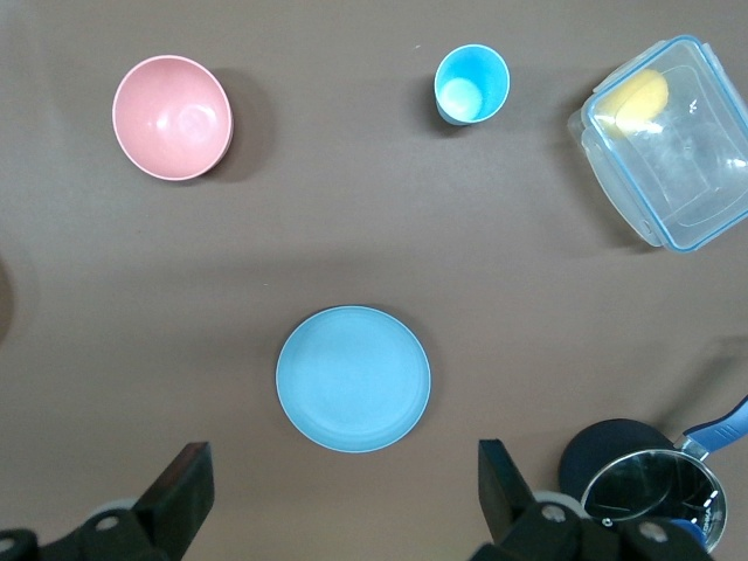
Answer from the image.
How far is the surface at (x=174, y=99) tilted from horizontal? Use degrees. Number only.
28

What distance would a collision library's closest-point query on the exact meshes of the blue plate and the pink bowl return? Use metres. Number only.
0.22

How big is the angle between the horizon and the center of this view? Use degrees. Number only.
80

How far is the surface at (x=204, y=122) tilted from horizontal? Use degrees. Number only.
7

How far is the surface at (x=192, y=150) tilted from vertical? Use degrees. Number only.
75

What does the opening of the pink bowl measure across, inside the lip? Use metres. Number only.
0.12

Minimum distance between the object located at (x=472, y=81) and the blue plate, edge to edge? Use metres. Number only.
0.24

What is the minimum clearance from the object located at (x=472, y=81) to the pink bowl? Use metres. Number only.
0.24

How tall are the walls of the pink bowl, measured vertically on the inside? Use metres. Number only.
0.04

